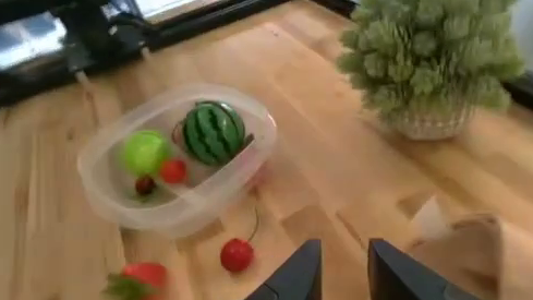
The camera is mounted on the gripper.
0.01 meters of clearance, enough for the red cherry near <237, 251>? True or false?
False.

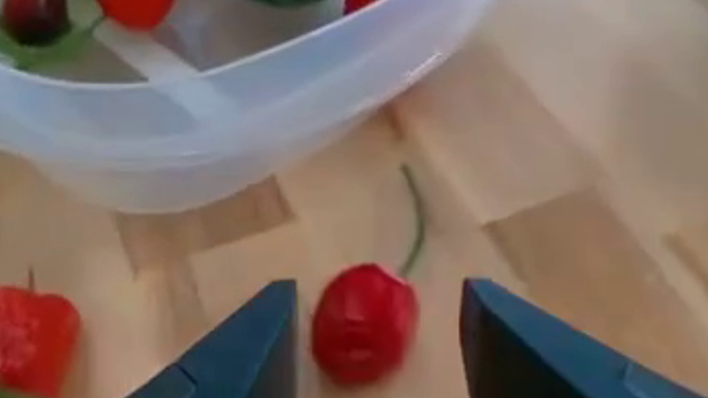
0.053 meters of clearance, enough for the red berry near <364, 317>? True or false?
True.

